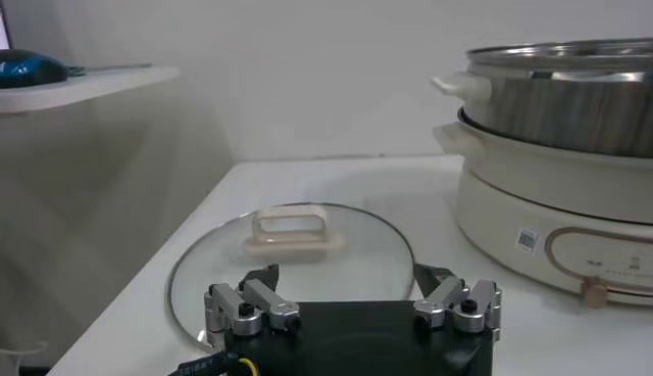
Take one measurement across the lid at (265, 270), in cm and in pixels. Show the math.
Real size ≈ 28.0 cm
Edges: (166, 294), (403, 237)
Size in the image = √((403 - 166)² + (294 - 237)²) = 244 px
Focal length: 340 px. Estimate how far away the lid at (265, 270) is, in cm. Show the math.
Distance from the camera = focal length × real size / size in the image = 340 × 28.0 / 244 = 39.0 cm
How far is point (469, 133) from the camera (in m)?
0.360
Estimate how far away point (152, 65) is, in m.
0.662
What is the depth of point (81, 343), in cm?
29.7
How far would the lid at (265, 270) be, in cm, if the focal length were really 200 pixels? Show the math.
Distance from the camera = focal length × real size / size in the image = 200 × 28.0 / 244 = 23.0 cm
